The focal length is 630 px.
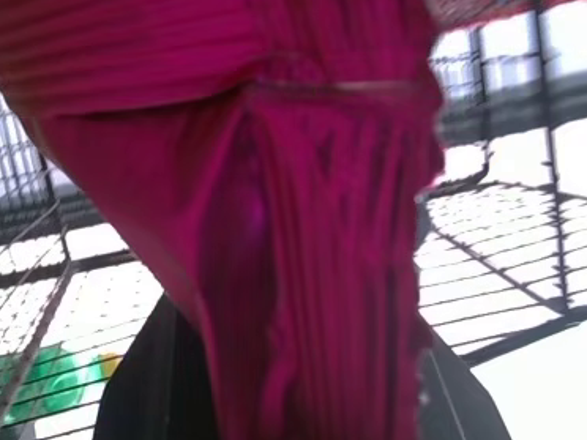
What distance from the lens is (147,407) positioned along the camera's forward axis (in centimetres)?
6.4

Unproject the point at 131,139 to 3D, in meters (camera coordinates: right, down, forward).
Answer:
(-0.019, -0.010, 0.072)

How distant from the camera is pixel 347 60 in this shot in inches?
2.53

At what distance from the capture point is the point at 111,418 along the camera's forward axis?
0.064 meters

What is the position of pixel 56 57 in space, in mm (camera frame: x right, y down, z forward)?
(-28, -20, 72)

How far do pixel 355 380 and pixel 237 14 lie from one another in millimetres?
40

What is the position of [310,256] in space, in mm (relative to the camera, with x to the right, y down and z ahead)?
(2, 4, 63)

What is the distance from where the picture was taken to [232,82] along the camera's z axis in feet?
0.222

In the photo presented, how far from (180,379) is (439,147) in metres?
0.036

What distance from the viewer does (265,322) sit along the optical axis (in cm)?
6.5

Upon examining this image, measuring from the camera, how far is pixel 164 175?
0.227 feet

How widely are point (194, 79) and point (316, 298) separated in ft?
0.090

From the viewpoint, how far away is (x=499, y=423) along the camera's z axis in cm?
7.1

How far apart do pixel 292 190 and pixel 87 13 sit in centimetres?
3.2

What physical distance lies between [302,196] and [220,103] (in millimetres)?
14

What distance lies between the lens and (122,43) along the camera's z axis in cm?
6.9

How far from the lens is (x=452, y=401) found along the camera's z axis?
6.9cm
